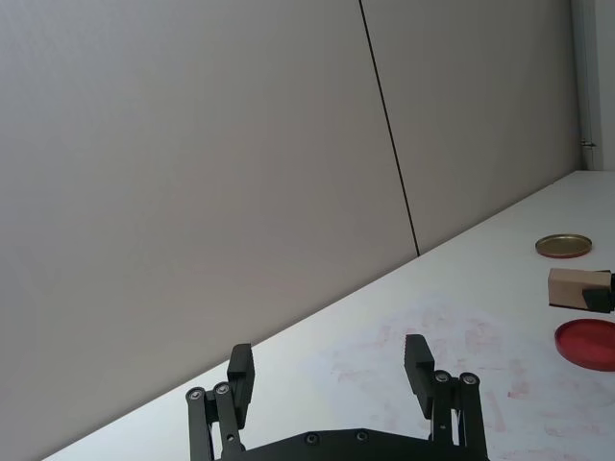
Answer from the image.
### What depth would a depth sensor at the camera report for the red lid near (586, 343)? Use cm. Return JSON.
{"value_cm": 33.9}

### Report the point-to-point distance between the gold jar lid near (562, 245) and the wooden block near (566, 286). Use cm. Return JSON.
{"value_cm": 23.2}

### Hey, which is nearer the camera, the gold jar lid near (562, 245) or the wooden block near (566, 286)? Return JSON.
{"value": "wooden block"}

